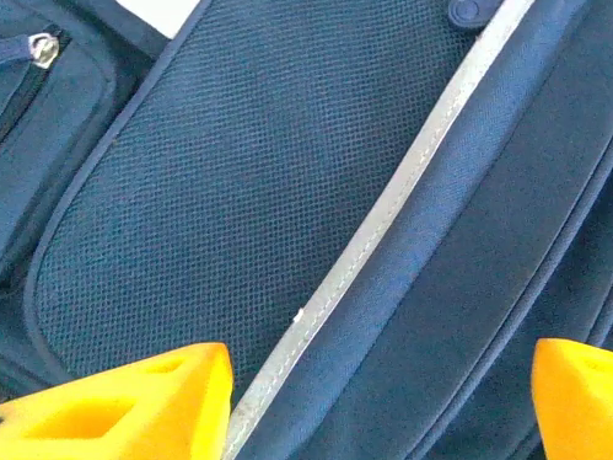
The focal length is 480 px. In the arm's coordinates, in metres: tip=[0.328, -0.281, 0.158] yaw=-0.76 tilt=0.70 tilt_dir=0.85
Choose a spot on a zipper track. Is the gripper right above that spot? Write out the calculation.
Zipper track: pixel (36, 76)
Where the gripper would land: (385, 346)
Offset right in the picture ≈ -0.138 m
Offset up in the picture ≈ 0.100 m
Picture right, in the arm's axes = (cos(yaw), sin(yaw)) = (cos(-0.76), sin(-0.76)) = (0.725, -0.689)
Picture up, in the arm's axes = (-sin(yaw), cos(yaw)) = (0.689, 0.725)
Move = offset right × picture right + offset up × picture up = -0.138 × (0.725, -0.689) + 0.100 × (0.689, 0.725) = (-0.031, 0.168) m
Target = tip + move = (0.328, -0.281) + (-0.031, 0.168) = (0.297, -0.113) m
Length of the move = √((-0.031)² + 0.168²) = 0.171 m
Lined up (within 0.02 m)? 0.171 ≥ 0.02, so no
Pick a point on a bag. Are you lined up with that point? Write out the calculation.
Bag: pixel (429, 143)
Where the gripper would land: (385, 346)
Offset right in the picture ≈ 0.014 m
Offset up in the picture ≈ 0.065 m
Picture right, in the arm's axes = (cos(yaw), sin(yaw)) = (cos(-0.76), sin(-0.76)) = (0.725, -0.689)
Picture up, in the arm's axes = (-sin(yaw), cos(yaw)) = (0.689, 0.725)
Move = offset right × picture right + offset up × picture up = 0.014 × (0.725, -0.689) + 0.065 × (0.689, 0.725) = (0.055, 0.037) m
Target = tip + move = (0.328, -0.281) + (0.055, 0.037) = (0.383, -0.244) m
Length of the move = √(0.055² + 0.037²) = 0.066 m
Lined up (within 0.02 m)? 0.066 ≥ 0.02, so no
